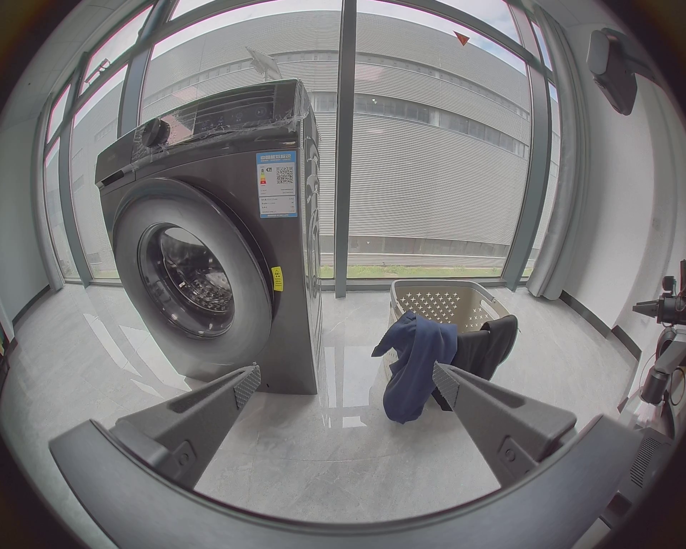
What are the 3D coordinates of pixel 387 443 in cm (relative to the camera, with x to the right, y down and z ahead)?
(13.6, 51.4, 43.3)

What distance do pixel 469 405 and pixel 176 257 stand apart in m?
0.60

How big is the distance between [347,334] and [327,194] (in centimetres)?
74.0

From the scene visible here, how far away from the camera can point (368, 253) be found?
1.20 metres

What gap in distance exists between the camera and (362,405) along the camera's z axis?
55.7cm

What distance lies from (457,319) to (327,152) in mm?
1012

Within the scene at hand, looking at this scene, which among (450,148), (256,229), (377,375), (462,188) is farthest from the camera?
(462,188)

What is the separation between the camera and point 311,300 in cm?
43.8

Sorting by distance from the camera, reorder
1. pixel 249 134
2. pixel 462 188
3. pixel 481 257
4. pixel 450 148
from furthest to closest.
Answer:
pixel 481 257 > pixel 462 188 > pixel 450 148 > pixel 249 134

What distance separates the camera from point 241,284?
317mm

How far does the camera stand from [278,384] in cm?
53.2

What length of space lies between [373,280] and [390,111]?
1047 mm

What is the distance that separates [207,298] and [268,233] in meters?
0.32

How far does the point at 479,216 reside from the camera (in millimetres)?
1119

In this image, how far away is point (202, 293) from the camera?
0.44m

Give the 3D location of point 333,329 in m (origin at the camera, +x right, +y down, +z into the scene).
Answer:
(-0.042, 0.272, 0.899)

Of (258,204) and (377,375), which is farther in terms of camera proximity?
(377,375)

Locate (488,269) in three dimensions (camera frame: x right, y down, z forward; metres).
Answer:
(1.243, -0.041, 1.329)

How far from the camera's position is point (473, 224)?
1143 mm

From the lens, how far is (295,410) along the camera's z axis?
529mm

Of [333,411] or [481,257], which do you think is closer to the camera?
[333,411]

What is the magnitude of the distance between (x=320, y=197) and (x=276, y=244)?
74.9 cm
